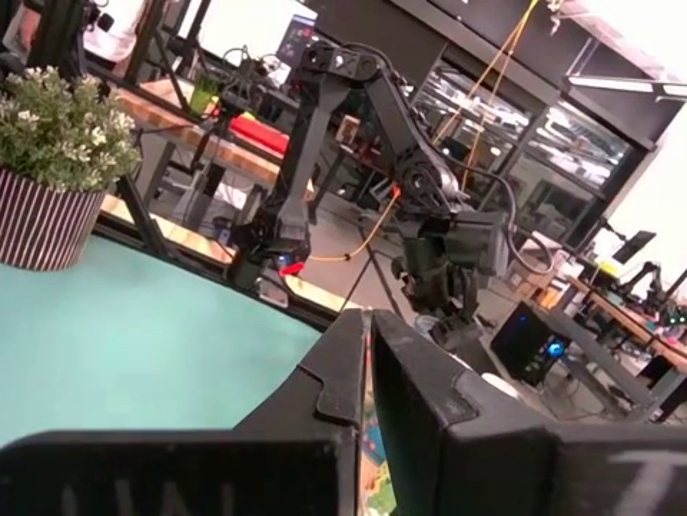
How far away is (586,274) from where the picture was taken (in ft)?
12.03

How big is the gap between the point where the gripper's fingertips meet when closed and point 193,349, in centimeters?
50.2

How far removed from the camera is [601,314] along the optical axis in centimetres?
351.8

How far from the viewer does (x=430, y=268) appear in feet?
1.94

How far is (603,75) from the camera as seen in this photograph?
454.5 cm

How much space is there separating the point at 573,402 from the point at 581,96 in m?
2.96

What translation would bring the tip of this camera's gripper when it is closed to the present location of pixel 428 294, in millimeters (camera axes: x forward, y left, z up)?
(489, -101, -28)

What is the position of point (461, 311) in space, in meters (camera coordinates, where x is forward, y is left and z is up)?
(0.582, -0.146, -0.067)

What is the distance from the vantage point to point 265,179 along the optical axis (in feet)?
5.82

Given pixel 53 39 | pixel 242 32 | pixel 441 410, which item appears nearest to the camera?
pixel 441 410

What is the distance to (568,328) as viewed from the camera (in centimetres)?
343.5

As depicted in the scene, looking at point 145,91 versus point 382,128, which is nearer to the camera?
point 382,128

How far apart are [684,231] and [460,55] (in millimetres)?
2567

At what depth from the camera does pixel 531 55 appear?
14.659 ft

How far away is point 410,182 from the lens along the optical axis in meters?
0.58

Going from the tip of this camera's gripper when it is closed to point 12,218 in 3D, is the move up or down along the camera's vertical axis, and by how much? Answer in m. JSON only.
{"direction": "up", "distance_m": 0.062}

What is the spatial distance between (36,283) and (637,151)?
5.53 m

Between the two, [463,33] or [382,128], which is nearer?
[382,128]

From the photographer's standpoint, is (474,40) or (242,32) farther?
(474,40)

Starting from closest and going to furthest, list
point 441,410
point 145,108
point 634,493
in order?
point 634,493, point 441,410, point 145,108

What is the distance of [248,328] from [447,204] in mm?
327

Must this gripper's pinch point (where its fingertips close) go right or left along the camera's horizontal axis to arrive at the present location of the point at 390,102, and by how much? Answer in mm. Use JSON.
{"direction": "right", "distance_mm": 53}

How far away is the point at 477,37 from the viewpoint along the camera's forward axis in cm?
434.6

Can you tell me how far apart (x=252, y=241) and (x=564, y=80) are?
187.74 inches

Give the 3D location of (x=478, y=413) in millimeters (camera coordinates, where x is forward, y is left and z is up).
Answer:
(62, -18, -21)

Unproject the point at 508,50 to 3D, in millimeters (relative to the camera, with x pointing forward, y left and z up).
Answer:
(4401, -1558, 1951)

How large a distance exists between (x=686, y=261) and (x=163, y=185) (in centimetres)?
414.7
